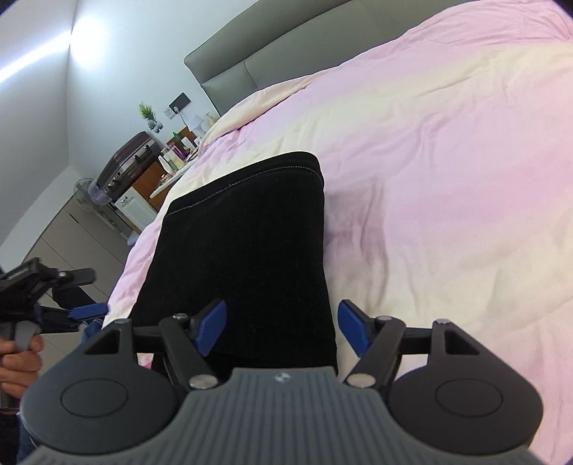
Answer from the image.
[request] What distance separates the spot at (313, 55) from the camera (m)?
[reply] about 0.964 m
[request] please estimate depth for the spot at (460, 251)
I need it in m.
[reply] about 0.196 m
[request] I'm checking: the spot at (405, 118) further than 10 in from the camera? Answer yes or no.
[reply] yes
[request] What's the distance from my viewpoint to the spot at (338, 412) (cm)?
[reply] about 4.6 cm
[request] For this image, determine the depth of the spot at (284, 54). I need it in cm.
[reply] about 101.2 cm
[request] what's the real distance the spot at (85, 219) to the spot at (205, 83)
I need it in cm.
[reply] about 223.1 cm
